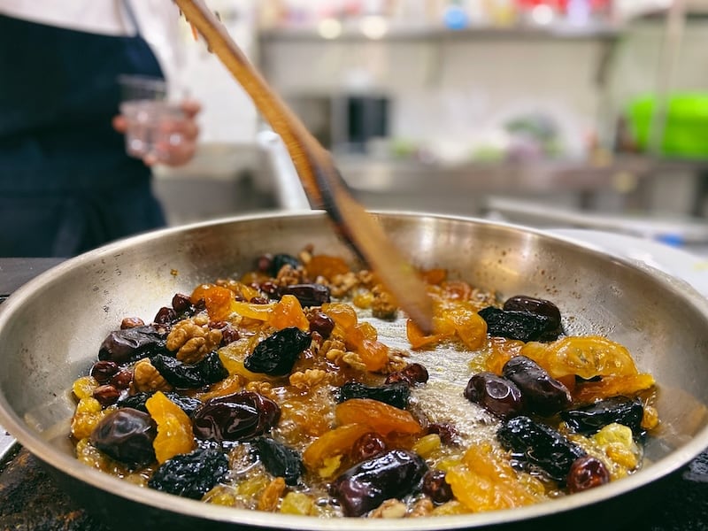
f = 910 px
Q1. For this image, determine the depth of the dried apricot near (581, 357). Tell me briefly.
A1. Close to 39.1 cm.

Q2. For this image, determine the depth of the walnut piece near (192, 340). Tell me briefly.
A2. Close to 40.7 cm.

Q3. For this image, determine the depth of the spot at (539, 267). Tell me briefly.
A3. Close to 49.0 cm.

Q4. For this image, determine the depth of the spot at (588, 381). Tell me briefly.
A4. Close to 39.5 cm.

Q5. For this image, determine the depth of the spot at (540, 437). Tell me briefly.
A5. Close to 34.8 cm.

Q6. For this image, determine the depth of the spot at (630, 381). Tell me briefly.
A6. Close to 38.9 cm.

